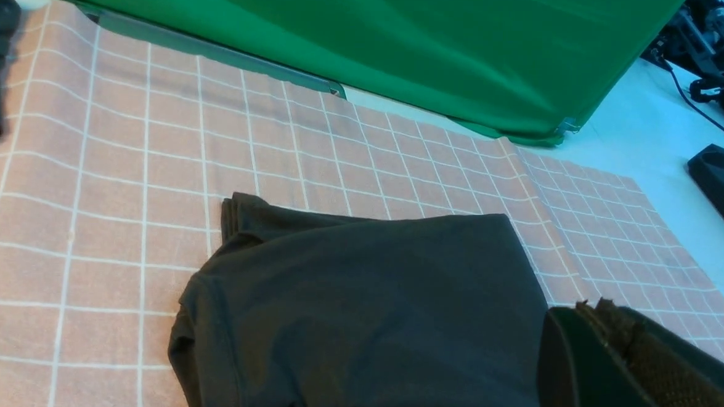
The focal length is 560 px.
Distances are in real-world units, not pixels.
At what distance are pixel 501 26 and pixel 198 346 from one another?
1.752ft

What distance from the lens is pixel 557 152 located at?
88.7cm

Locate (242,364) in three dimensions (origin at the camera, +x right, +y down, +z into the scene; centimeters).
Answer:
(-8.0, 10.9, 37.7)

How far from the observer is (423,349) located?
1.490ft

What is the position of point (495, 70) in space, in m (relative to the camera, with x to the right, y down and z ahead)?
(0.178, -0.178, 0.742)

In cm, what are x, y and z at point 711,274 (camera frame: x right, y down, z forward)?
(54.6, 11.2, 85.8)

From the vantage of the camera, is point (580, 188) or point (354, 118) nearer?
point (354, 118)

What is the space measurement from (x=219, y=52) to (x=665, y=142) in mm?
991

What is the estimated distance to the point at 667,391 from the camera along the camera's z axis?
3.46 inches

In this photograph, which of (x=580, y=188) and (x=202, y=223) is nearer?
(x=202, y=223)

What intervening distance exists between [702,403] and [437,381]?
0.377 meters

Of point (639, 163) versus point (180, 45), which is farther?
point (639, 163)

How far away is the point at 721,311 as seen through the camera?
2.587 feet

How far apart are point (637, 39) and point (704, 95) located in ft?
3.340

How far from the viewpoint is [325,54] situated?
2.171 feet

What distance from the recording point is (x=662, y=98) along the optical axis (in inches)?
55.77

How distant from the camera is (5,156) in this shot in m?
0.399

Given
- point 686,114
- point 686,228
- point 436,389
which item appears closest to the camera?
point 436,389

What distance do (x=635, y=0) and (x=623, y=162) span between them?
0.358m

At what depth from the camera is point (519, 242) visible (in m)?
0.601

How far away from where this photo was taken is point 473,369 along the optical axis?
0.470 m

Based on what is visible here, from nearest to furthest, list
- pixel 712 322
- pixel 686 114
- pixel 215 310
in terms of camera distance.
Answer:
pixel 215 310
pixel 712 322
pixel 686 114

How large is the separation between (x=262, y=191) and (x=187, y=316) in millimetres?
158
